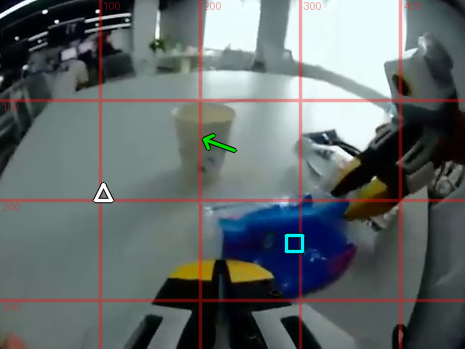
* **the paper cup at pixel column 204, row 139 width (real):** 5 cm
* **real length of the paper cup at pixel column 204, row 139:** 10 cm
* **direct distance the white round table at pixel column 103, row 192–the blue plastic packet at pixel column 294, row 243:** 21 cm
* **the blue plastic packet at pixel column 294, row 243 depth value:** 13 cm
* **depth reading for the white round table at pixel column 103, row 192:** 20 cm
